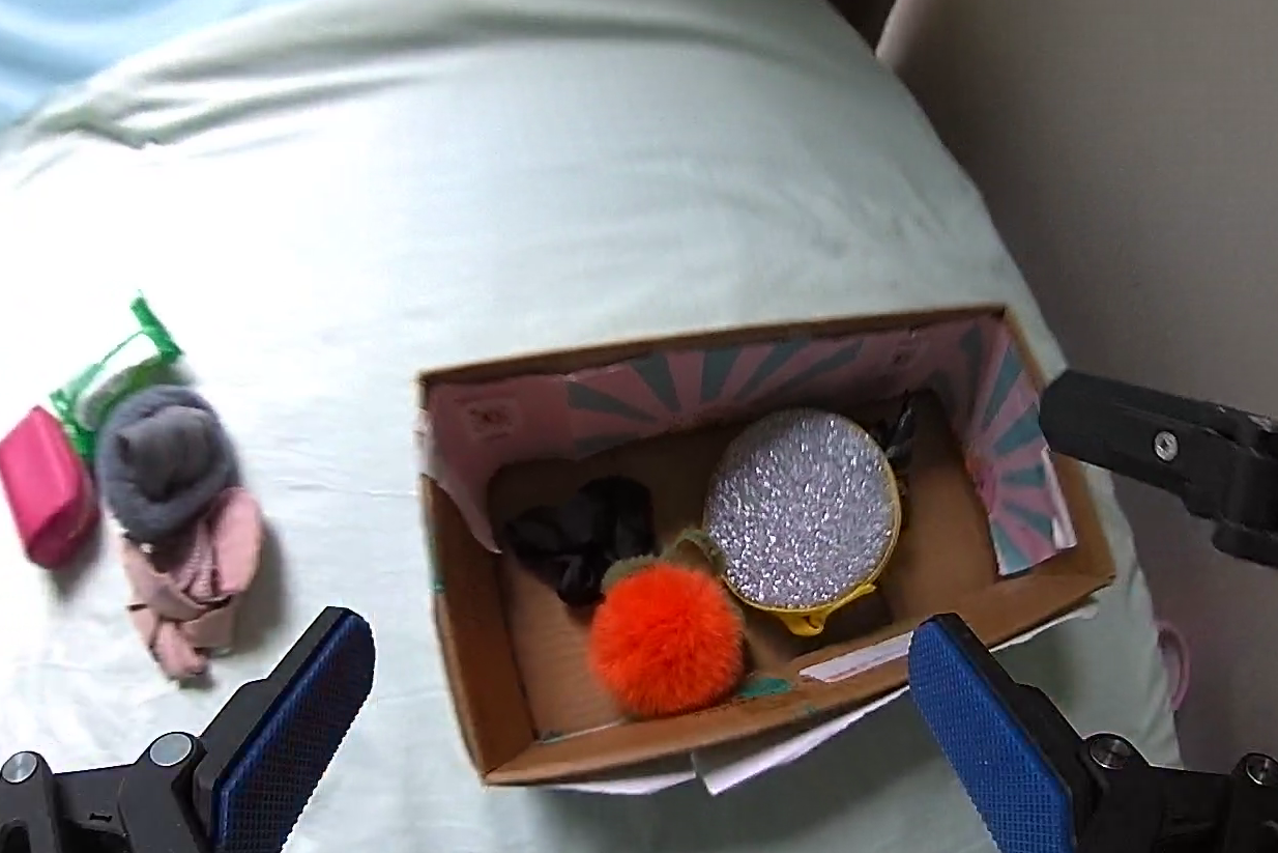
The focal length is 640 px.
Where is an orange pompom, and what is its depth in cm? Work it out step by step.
Position in the image: (663, 630)
Edges: (590, 642), (743, 636)
Apparent size = sqrt((743 - 590)^2 + (642 - 636)^2) = 153 px
Physical size ≈ 6.8 cm
Depth = focal length * physical size / apparent size = 640 * 6.8 / 153 = 28.4 cm
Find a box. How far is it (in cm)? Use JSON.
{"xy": [1003, 545], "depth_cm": 33.4}
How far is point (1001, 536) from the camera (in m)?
0.335
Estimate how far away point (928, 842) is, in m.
0.285
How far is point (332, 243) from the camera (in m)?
0.397
